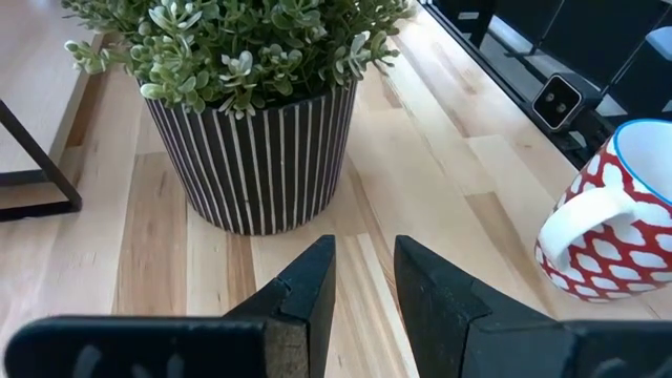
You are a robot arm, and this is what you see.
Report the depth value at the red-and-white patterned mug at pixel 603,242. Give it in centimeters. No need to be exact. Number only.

20

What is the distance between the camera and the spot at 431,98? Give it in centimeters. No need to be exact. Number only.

39

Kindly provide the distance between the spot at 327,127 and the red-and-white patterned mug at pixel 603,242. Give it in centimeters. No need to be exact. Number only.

17

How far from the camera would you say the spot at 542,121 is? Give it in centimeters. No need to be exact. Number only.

36

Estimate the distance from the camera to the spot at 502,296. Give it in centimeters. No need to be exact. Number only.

7

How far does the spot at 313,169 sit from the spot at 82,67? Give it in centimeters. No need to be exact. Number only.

13

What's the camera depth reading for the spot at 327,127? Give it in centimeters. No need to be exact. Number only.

20

